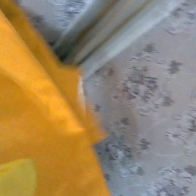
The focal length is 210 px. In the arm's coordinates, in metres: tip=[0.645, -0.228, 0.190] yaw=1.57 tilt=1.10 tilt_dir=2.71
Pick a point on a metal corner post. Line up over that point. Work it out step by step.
Metal corner post: pixel (133, 9)
Going straight down, the gripper lands at: (58, 182)
Error right in the image ~ 0.023 m
Error up in the image ~ 0.138 m
Image right, in the arm's axes = (cos(yaw), sin(yaw)) = (cos(1.57), sin(1.57)) = (0.001, 1.000)
Image up, in the arm's axes = (-sin(yaw), cos(yaw)) = (-1.000, 0.001)
Move = error right * image right + error up * image up = 0.023 * (0.001, 1.000) + 0.138 * (-1.000, 0.001) = (-0.138, 0.023) m
Target = tip + move = (0.645, -0.228) + (-0.138, 0.023) = (0.507, -0.205) m
Distance to move = sqrt((-0.138)**2 + 0.023**2) = 0.140 m
Lined up before moving (within 0.02 m)? 0.140 >= 0.02, so no
